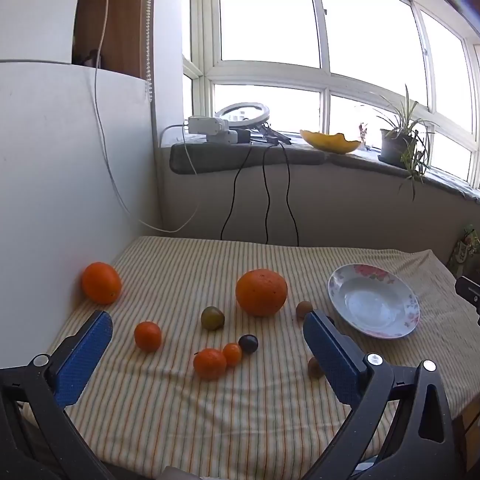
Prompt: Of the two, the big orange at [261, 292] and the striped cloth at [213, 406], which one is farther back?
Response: Ranking the big orange at [261, 292] and the striped cloth at [213, 406] by depth, the farther comes out as the big orange.

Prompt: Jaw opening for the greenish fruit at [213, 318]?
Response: The greenish fruit at [213, 318] has a width of 3.2 centimetres.

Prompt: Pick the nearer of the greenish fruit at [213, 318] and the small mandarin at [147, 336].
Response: In the comparison between the greenish fruit at [213, 318] and the small mandarin at [147, 336], the closer to the camera is the small mandarin.

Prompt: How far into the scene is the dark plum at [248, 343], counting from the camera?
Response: The camera sees the dark plum at [248, 343] at a depth of 25.0 centimetres.

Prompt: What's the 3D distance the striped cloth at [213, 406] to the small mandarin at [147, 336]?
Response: From the striped cloth at [213, 406] to the small mandarin at [147, 336] it is 11.2 centimetres.

